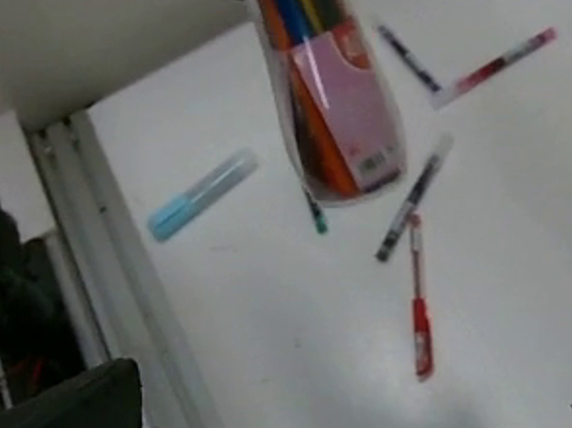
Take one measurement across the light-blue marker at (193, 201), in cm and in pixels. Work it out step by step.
Actual size ≈ 11.9 cm
Endpoints: (152, 232), (253, 156)
Size in pixels = √((253 − 152)² + (232 − 156)²) = 126 px
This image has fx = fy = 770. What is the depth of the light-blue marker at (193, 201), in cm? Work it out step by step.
Depth = focal length × actual size ÷ size in pixels = 770 × 11.9 ÷ 126 = 72.7 cm
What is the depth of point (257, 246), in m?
0.68
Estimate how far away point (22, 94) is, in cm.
82.5
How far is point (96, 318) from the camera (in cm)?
68.1
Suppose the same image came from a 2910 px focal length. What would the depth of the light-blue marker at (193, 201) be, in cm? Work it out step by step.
Depth = focal length × actual size ÷ size in pixels = 2910 × 11.9 ÷ 126 = 274.8 cm
